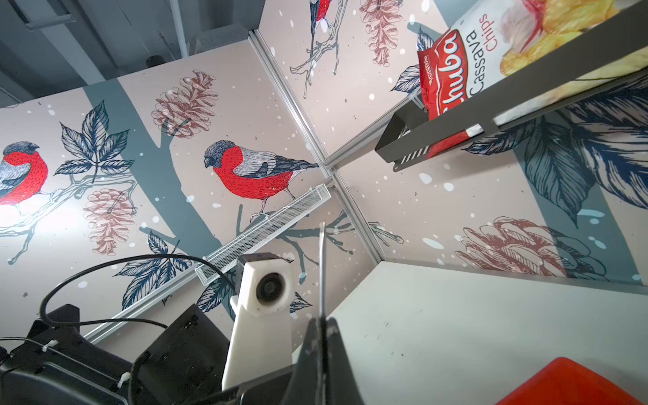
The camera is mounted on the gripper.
> distance from camera to the spot at (454, 26)? A rough figure will do.
About 0.33 m.
> how far away is the spot at (318, 388) from the camera in this shot
A rough figure will do.
Around 0.07 m.
> For this image, is the camera closer to the spot at (582, 235) or not, when compared with the spot at (521, 85)? Answer yes or no.
no
> Is it the spot at (434, 353) or the spot at (374, 272) that's farther from the camera?
The spot at (374, 272), it's more distant.
